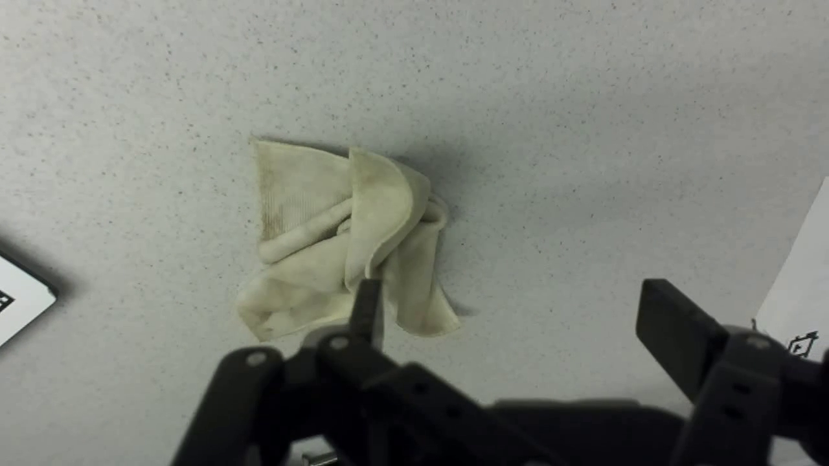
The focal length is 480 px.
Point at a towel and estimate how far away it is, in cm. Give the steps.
Pixel: (355, 215)
Endpoints: (260, 240), (437, 234)
Span in pixels = sqrt((437 - 260)^2 + (240 - 234)^2) = 177 px
Real span ≈ 14.5 cm
Depth = focal length * real span / span in pixels = 480 * 14.5 / 177 = 39.3 cm
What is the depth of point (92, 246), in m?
0.357
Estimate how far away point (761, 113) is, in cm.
40.4
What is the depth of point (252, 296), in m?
0.407
